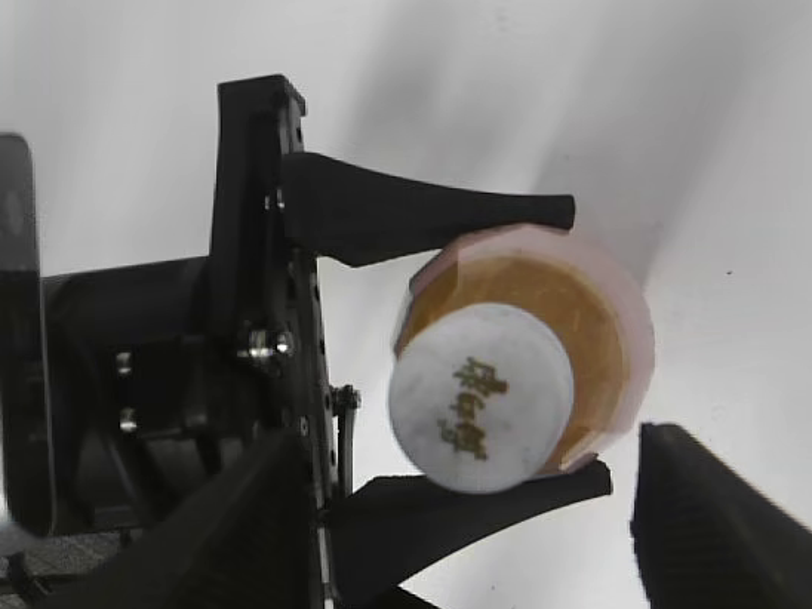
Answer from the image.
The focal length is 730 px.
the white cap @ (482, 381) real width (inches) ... 1.2
